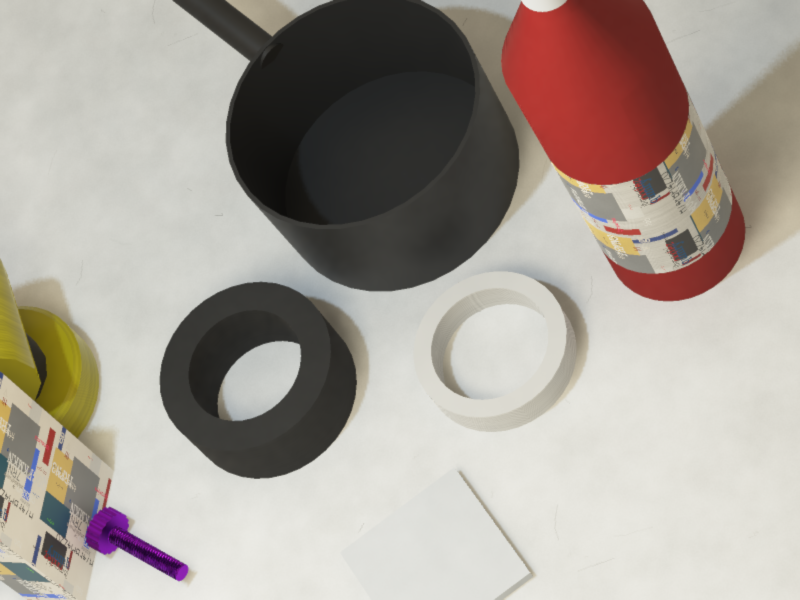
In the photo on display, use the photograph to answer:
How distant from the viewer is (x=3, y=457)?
4.892 ft

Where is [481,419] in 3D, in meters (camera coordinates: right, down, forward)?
(0.050, 0.073, 1.529)

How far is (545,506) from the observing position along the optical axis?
59.53 inches

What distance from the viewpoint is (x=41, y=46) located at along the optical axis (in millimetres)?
1799

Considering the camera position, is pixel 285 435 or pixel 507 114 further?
pixel 507 114

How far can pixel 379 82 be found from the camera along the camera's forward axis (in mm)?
1683

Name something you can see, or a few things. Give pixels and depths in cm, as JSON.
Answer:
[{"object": "bolt", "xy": [117, 535], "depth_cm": 157.9}]

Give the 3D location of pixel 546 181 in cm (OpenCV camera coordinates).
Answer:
(9.4, -7.6, 161.1)

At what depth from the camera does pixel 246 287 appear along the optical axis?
5.227 ft

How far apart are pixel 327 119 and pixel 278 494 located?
26.8cm

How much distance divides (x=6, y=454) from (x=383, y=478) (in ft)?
0.769

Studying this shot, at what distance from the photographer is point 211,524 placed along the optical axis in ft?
5.193

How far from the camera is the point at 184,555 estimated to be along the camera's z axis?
62.18 inches

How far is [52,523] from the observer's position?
1.547m

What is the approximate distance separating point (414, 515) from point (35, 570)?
9.26 inches

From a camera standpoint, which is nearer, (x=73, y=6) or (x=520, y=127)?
(x=520, y=127)

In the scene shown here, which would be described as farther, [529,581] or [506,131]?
[506,131]

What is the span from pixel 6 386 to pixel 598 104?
40.6 centimetres
